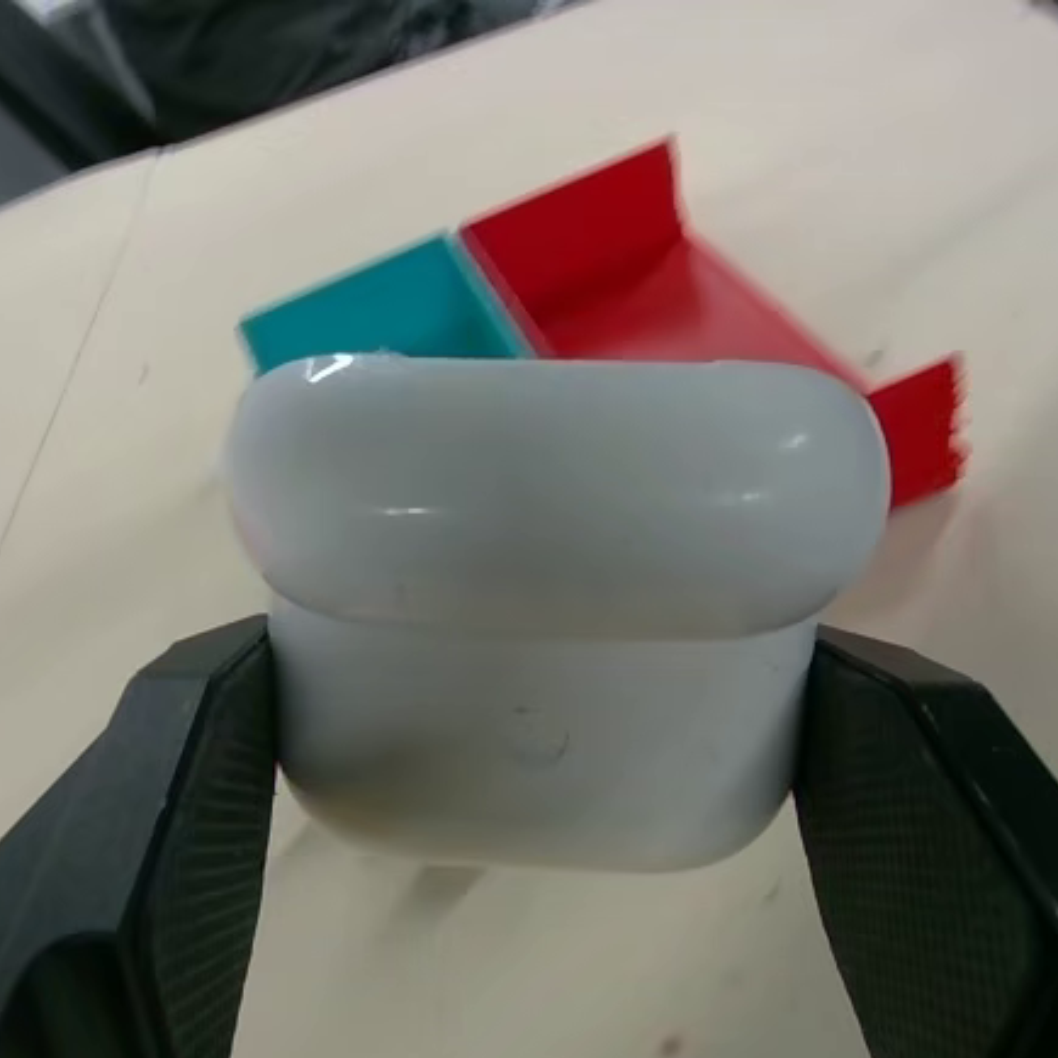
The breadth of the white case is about 49 mm.
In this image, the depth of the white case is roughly 80 mm.
